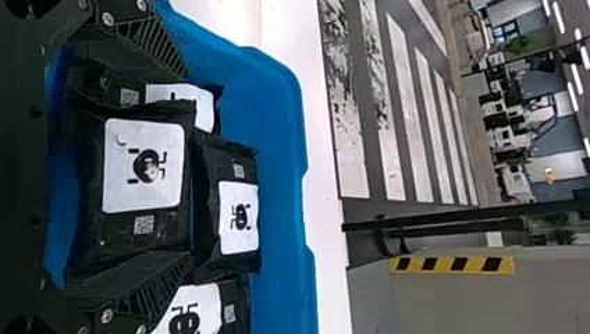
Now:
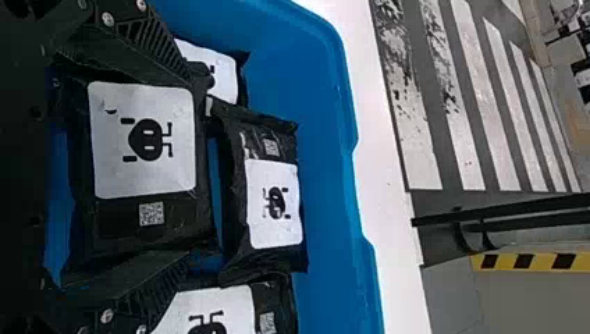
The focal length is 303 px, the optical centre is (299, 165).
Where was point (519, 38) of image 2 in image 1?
[442, 68]
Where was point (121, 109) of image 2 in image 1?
[130, 141]
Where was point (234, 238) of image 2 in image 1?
[208, 246]
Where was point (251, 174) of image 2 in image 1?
[223, 193]
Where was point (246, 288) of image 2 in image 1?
[215, 285]
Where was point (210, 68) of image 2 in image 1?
[194, 103]
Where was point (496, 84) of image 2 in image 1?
[420, 107]
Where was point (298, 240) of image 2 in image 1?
[255, 246]
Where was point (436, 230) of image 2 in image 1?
[361, 235]
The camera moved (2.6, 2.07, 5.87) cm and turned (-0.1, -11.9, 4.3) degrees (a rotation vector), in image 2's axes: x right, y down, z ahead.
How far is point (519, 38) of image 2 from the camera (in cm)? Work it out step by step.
In image 1: (442, 68)
Lens distortion: small
Corrected for the turn = (442, 68) rotated by (0.1, 11.9, -4.3) degrees = (519, 40)
Parallax in y = 40 - 38 = 2 px, too small to triangulate
Depth by eye ≈ 482.8 cm
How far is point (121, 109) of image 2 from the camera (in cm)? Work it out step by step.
In image 1: (130, 141)
Lens distortion: small
Corrected for the turn = (130, 141) rotated by (0.1, 11.9, -4.3) degrees = (204, 152)
Parallax in x = 204 - 121 = 83 px
Pixels from centre = 204 - 299 = -95 px
Depth = (focal length × move right - pixels from centre × move ahead) / parallax = (303 × 2.6 - (-95) × 5.87) / 83 = (787.8 - (-557.65)) / 83 = 1345.45 / 83 = 16.2 cm
